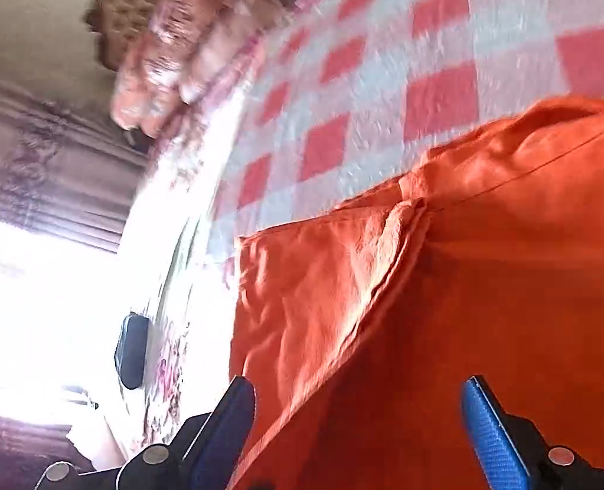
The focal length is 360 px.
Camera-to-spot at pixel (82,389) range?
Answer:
Maybe 238.7 cm.
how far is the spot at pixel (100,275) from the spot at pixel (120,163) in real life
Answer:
Around 85.6 cm, point to point.
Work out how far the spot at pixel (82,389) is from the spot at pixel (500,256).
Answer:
Approximately 312.5 cm.
